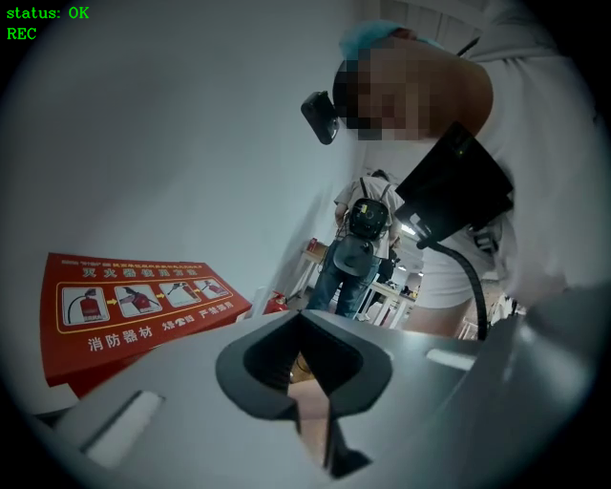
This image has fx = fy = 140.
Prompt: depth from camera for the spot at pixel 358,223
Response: About 87.7 cm.

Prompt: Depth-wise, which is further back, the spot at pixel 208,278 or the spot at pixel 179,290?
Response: The spot at pixel 208,278, by depth.

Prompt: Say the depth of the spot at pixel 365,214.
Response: Maybe 85.3 cm.

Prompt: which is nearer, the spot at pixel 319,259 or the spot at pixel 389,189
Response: The spot at pixel 389,189, by the look of it.

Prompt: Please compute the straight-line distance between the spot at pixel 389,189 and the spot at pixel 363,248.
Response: About 44.7 cm, straight-line.

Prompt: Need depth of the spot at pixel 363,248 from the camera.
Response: 85.6 cm, roughly.

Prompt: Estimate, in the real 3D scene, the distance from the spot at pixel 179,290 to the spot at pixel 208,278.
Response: 8.2 cm

